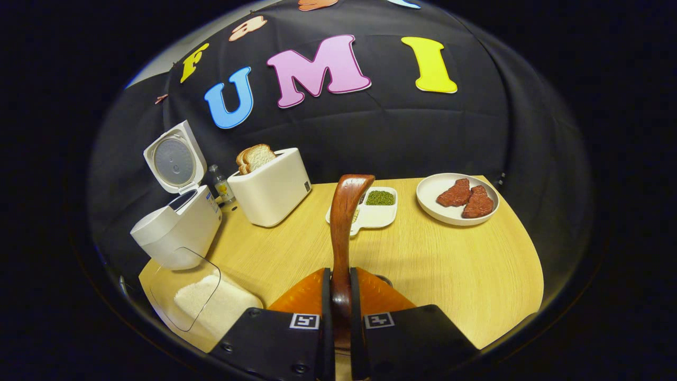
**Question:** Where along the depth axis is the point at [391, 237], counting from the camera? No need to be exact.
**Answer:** ~304 mm.

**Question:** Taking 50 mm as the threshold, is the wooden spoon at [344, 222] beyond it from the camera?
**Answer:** Yep.

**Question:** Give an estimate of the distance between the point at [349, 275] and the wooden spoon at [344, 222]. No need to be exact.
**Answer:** ~52 mm.

